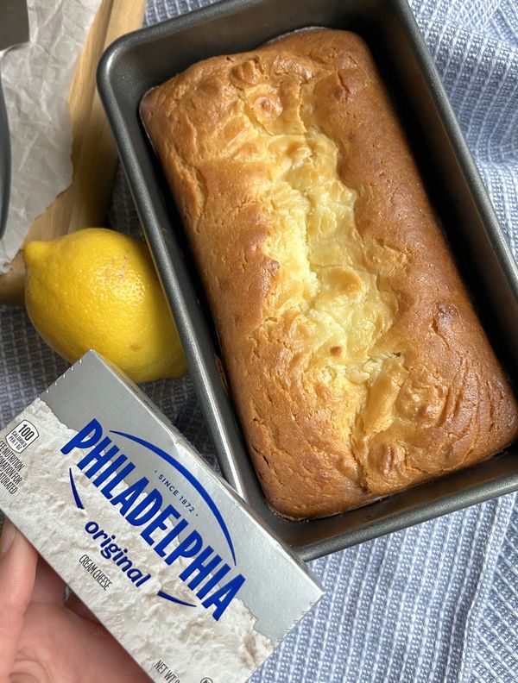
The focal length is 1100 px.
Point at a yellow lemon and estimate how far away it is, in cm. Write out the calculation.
Position in the image: (103, 302)
Opposite edges: (28, 243), (184, 371)
Apparent size = √((184 − 28)² + (371 − 243)²) = 202 px
Real size ≈ 8.7 cm
Distance from the camera = focal length × real size / apparent size = 1100 × 8.7 / 202 = 47.4 cm
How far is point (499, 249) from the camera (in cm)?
44.8
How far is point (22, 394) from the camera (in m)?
0.525
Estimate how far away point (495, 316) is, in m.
0.462
